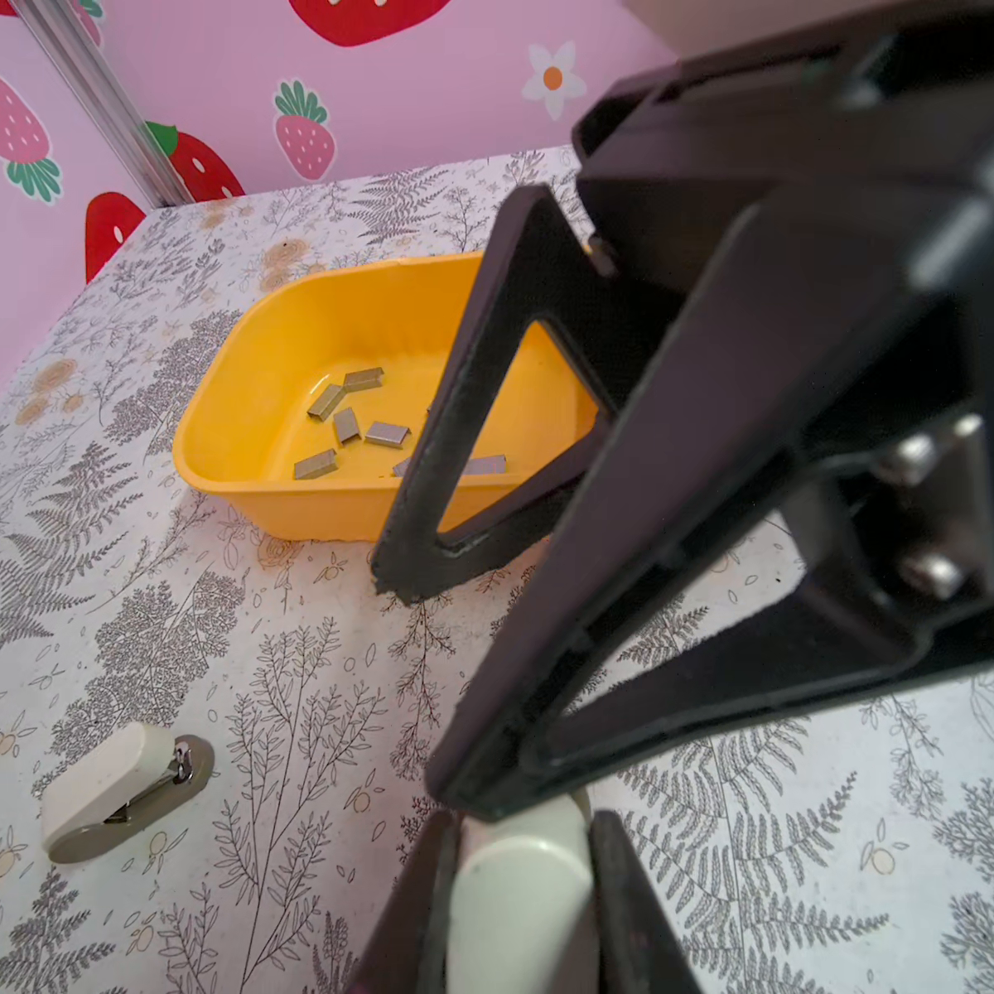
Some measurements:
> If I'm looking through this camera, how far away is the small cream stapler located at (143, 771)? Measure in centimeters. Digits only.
23.3
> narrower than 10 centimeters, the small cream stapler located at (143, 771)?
yes
